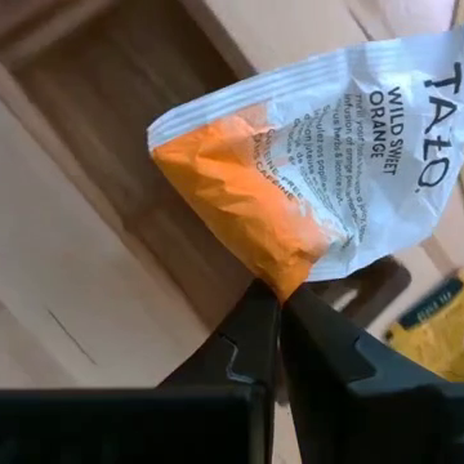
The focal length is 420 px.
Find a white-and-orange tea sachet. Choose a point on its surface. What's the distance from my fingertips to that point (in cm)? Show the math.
Where the fingertips would meet: at (284, 300), depth: about 10.9 cm
White-and-orange tea sachet: at (329, 168), depth: about 9.5 cm
Ahead = object depth - fingertip depth = 9.5 - 10.9 = -1.4 cm
Right of the fingertips: about 0.9 cm
Down from the fingertips: about -3.2 cm
Straight-line distance = sqrt(ahead^2 + right^2 + down^2) = sqrt((-1.4)^2 + 0.9^2 + (-3.2)^2) = 3.6 cm
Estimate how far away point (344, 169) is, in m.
0.095
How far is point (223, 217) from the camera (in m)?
0.089
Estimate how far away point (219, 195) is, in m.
0.088
